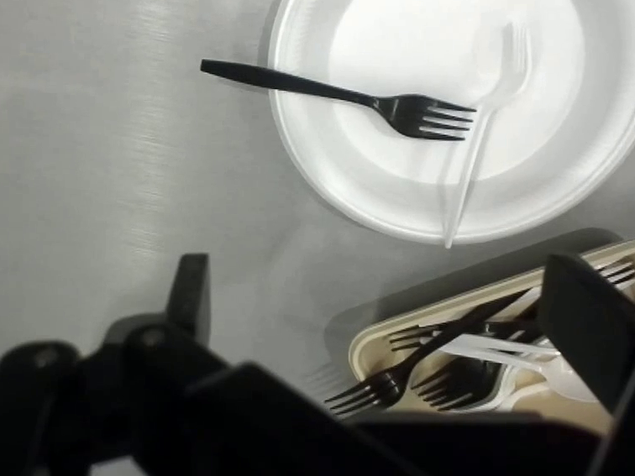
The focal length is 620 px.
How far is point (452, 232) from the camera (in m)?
0.405
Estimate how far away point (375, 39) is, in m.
0.395
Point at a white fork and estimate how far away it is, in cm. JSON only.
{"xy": [514, 35], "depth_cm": 38.3}
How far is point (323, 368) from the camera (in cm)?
50.5
